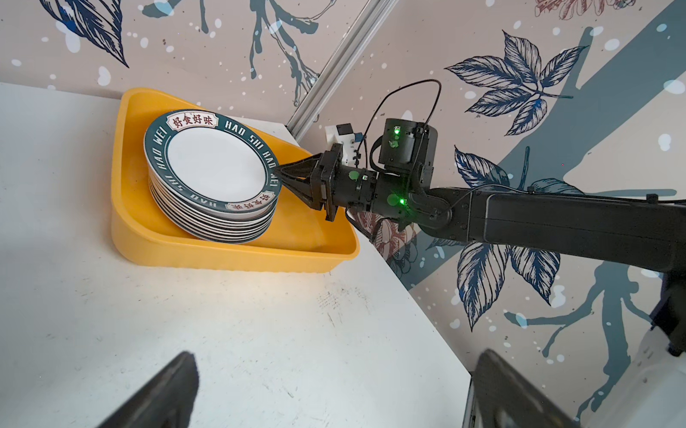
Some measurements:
depth to the point at column 601, row 283 = 53 centimeters
distance from the point at column 415, row 267 to the point at column 443, row 274 = 7 centimeters
estimated 3D distance, the point at column 601, row 283 to the point at column 183, row 249 = 67 centimeters
camera proximity the point at column 40, row 259 vs the point at column 415, row 267 = the point at column 40, row 259
distance between the point at column 40, row 259 and the point at column 356, row 208 = 33 centimeters
